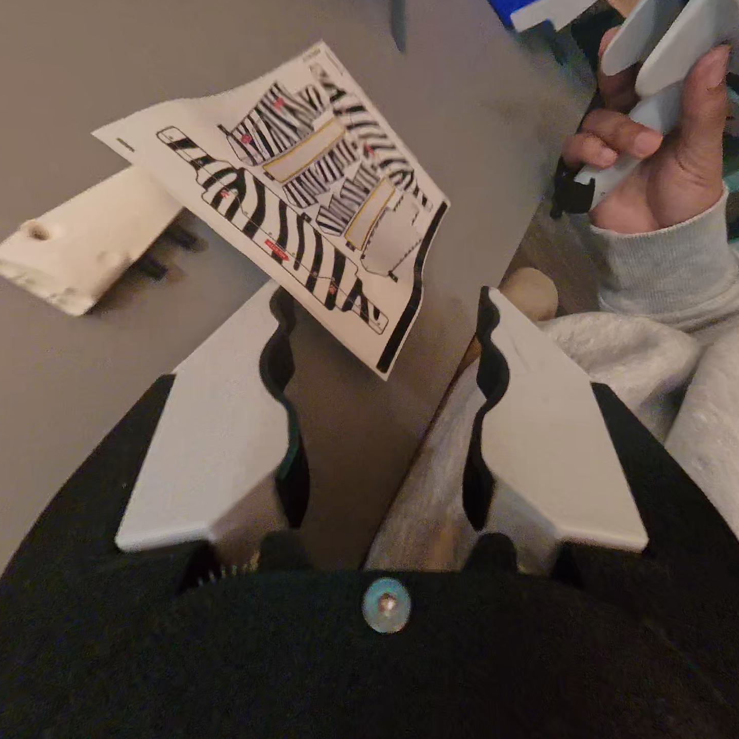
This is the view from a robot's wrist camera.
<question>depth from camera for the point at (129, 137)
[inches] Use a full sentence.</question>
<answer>From the viewpoint of this photo, the point at (129, 137) is 4.6 inches away.</answer>
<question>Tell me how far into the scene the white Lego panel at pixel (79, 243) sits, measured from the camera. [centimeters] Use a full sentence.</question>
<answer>Seen from the camera, the white Lego panel at pixel (79, 243) lies at a depth of 11.1 centimeters.</answer>
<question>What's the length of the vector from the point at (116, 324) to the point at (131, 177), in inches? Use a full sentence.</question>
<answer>A straight line from the point at (116, 324) to the point at (131, 177) would be 1.8 inches long.</answer>
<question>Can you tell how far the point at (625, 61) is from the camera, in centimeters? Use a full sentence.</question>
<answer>The distance from the camera to the point at (625, 61) is 20.2 centimeters.</answer>
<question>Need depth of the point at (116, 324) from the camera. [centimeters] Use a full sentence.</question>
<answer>Measured from the camera, the point at (116, 324) is 12.6 centimeters away.</answer>
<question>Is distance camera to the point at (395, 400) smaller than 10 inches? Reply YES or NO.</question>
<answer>YES</answer>
